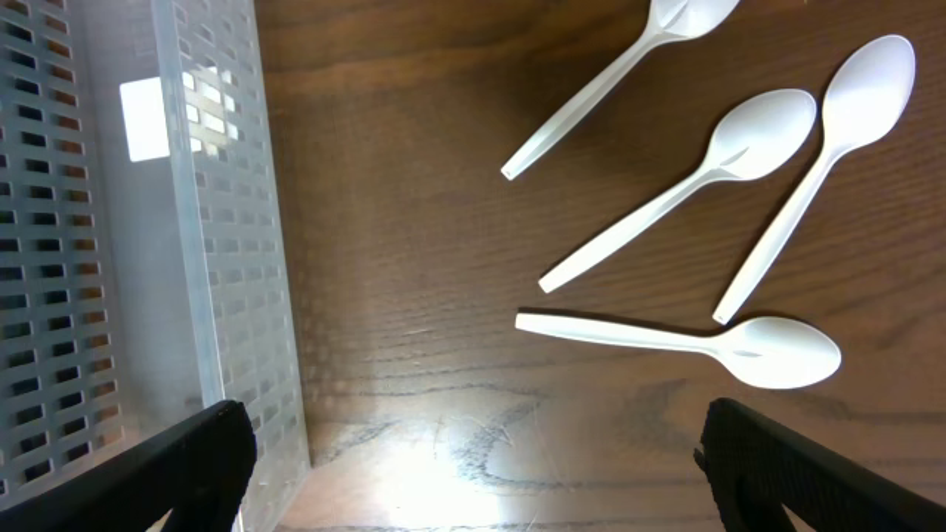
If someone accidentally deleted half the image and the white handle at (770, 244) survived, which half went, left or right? left
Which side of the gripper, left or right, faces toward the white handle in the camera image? right
